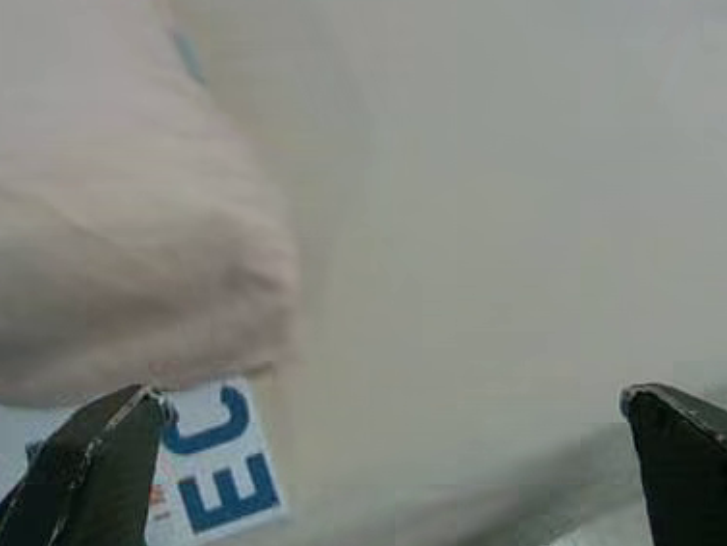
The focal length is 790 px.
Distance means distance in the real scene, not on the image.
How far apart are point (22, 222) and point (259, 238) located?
9.0 centimetres

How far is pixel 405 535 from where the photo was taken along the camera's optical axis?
1.271 ft

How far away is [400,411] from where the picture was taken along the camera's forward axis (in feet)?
1.263

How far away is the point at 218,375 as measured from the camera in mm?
362

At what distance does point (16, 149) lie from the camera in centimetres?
29.7

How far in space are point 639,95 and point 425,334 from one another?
0.201 meters

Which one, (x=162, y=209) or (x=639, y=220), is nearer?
(x=162, y=209)

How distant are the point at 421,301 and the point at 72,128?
0.187 meters

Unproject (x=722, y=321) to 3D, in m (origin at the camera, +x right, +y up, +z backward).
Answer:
(0.189, -0.026, -0.418)

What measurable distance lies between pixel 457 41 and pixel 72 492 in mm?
436

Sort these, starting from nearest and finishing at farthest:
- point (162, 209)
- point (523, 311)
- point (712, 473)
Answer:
point (712, 473)
point (162, 209)
point (523, 311)

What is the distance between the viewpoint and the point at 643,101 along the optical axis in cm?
47.1

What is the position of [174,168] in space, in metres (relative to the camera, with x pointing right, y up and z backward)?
(-0.075, 0.041, -0.314)

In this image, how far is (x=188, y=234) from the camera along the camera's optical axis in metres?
0.311

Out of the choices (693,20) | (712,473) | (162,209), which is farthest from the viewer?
(693,20)

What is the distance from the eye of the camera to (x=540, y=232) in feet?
1.402

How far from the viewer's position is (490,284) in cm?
41.2

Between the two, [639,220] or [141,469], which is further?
[639,220]

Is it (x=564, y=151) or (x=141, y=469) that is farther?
(x=564, y=151)

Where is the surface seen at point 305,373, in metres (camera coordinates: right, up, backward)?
(-0.029, -0.049, -0.384)

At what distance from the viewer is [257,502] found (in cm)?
36.5

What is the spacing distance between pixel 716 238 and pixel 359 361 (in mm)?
210

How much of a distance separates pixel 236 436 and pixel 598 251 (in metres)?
0.214
